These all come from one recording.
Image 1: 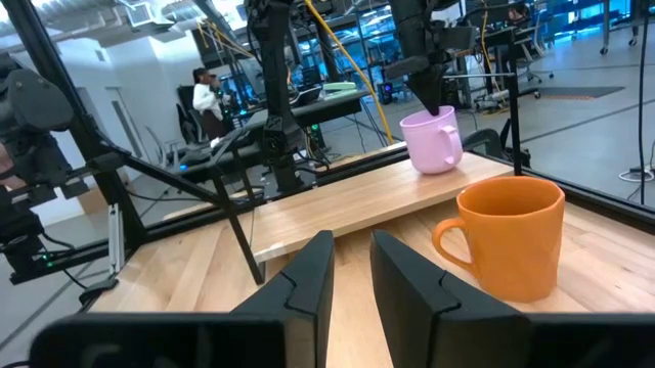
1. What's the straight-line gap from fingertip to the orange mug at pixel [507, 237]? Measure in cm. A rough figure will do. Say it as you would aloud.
twenty-three centimetres
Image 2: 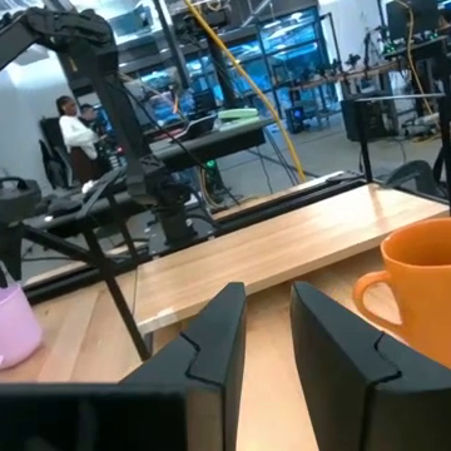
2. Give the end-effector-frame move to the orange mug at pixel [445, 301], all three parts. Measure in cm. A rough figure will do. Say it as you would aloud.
right fourteen centimetres, down ten centimetres and forward sixteen centimetres
